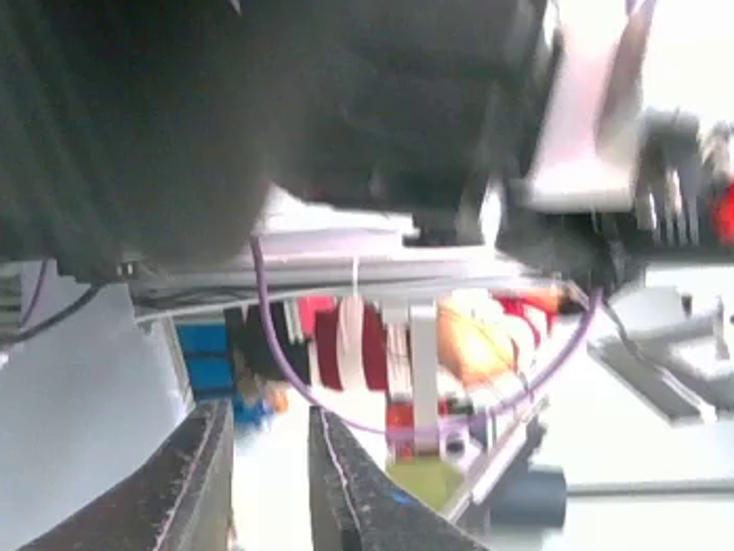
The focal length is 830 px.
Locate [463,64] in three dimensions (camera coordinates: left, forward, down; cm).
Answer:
(-2.8, 25.2, -6.2)

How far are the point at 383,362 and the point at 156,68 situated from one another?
166.4 cm

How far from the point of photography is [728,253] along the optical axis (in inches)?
11.35

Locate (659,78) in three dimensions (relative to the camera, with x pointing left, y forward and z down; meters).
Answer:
(-0.073, 0.218, -0.049)

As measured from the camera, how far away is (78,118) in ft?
0.925

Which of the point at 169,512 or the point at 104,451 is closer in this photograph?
the point at 169,512

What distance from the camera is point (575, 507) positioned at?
111.77 inches

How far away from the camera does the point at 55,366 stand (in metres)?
0.674

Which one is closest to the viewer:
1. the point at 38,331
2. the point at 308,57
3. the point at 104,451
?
the point at 308,57

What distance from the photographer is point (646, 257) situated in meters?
0.307

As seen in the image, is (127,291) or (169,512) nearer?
(169,512)

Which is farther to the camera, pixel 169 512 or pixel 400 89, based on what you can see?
pixel 400 89

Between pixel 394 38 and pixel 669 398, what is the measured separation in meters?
0.576

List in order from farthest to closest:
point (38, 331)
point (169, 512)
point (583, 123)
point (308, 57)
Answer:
point (38, 331)
point (308, 57)
point (583, 123)
point (169, 512)

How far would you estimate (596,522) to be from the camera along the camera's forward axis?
9.205 ft

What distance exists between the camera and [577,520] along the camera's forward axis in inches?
110.54

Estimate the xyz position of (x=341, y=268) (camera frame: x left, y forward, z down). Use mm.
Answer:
(29, 884, -7)

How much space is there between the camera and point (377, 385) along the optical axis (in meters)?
1.955

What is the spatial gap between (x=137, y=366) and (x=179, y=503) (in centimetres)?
82.4

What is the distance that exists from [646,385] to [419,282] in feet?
0.791

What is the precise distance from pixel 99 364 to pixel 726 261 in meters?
0.619

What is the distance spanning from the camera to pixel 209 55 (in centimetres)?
27.1

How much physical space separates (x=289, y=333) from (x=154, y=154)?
1481 millimetres
